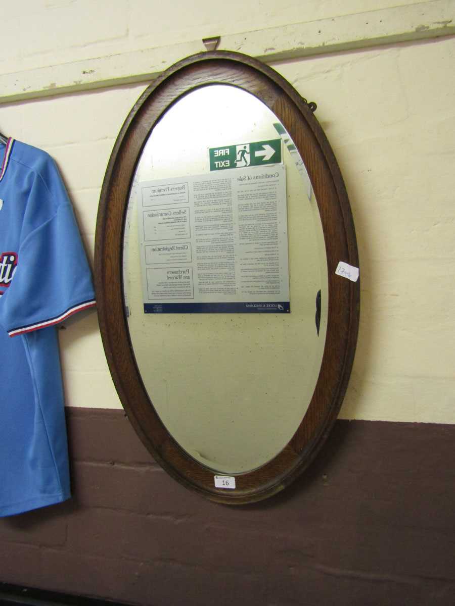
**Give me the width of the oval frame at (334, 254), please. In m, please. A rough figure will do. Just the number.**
0.48

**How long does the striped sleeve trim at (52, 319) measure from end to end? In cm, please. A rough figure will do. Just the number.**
18

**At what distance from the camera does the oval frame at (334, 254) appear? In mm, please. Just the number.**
848

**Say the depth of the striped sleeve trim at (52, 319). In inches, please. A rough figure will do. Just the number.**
38

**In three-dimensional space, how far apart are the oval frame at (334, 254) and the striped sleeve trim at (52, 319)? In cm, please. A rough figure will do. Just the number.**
55

